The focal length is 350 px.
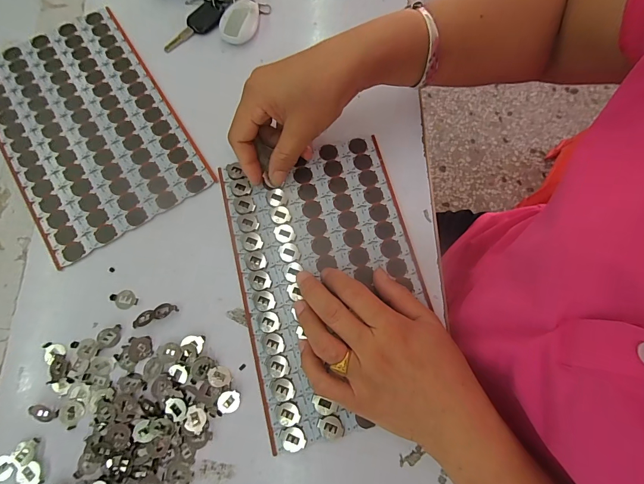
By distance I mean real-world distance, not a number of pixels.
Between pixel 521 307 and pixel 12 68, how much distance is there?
1.715 ft

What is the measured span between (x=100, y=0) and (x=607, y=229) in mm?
521

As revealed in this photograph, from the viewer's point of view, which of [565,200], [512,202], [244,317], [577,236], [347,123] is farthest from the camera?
[512,202]

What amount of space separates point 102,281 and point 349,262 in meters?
0.217

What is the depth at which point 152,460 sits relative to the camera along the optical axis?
260 millimetres

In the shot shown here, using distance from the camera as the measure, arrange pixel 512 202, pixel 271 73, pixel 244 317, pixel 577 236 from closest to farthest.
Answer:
1. pixel 577 236
2. pixel 271 73
3. pixel 244 317
4. pixel 512 202

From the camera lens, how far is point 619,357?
0.167 m

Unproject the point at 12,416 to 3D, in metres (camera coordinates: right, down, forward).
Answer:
(-0.239, 0.135, 0.267)

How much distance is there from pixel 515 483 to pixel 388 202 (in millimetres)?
228

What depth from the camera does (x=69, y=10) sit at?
384mm

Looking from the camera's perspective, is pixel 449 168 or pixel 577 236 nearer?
pixel 577 236

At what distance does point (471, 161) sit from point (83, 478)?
4.146 ft

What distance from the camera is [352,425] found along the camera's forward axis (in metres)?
0.273

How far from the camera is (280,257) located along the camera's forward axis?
30.7cm

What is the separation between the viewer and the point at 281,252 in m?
0.308

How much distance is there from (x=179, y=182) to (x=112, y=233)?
0.074m

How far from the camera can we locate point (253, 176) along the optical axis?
0.314m

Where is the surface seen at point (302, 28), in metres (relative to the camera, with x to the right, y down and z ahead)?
(-0.022, -0.239, 0.388)

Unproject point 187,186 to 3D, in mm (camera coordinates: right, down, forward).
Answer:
(-127, -52, 326)

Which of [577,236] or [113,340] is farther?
[113,340]

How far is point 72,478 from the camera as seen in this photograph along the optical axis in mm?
255

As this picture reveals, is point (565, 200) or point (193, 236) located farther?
point (193, 236)

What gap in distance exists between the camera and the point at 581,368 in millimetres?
185
